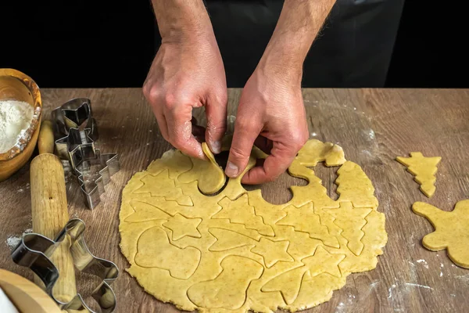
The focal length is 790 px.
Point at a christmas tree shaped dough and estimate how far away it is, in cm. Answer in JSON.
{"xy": [422, 170], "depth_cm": 107.9}
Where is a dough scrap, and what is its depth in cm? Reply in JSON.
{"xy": [248, 235], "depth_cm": 98.4}
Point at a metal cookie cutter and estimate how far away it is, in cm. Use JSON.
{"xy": [87, 164], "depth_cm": 108.4}
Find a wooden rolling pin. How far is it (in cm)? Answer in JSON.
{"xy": [51, 210], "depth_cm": 96.3}
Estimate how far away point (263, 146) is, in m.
1.086
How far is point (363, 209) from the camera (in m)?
1.021
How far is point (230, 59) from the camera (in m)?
1.263
